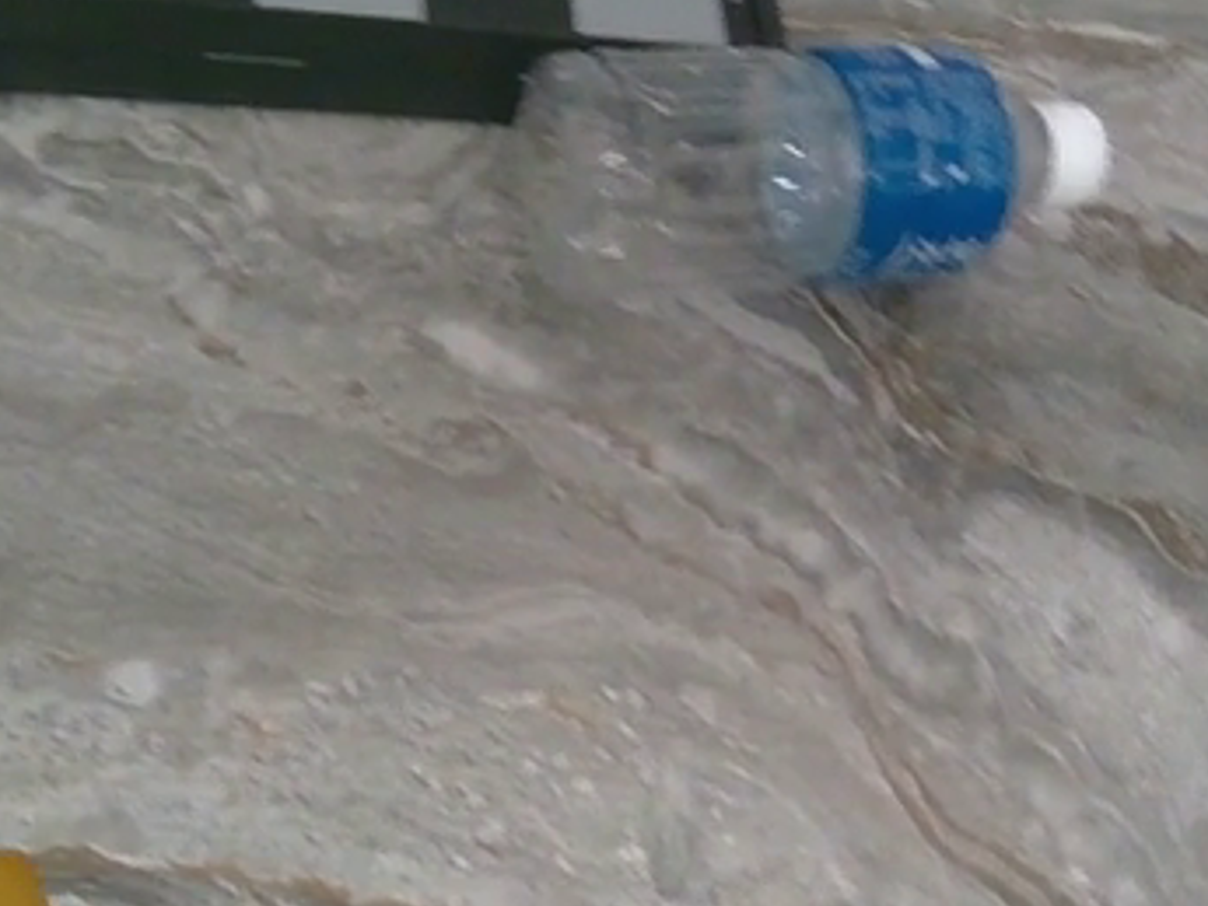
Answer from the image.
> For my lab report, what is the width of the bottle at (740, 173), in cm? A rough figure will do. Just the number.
6
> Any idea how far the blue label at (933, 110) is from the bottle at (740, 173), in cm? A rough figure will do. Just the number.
5
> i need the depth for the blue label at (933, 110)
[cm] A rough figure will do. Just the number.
35
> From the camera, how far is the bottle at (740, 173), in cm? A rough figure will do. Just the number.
33
